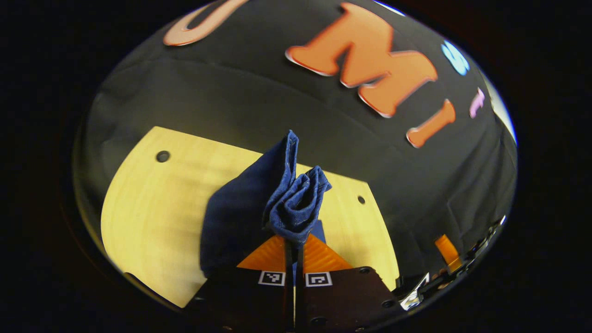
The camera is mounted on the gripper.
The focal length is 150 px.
front-most of point (211, 134), point (276, 65)	point (276, 65)
estimated depth of point (204, 79)	0.258 meters
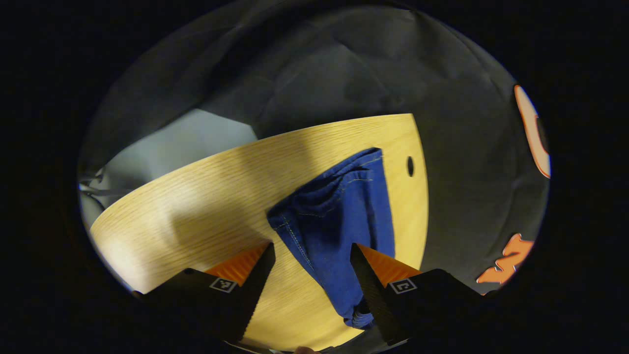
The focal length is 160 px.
front-most of point (366, 252), point (426, 233)	point (366, 252)
estimated depth of point (256, 224)	0.122 meters
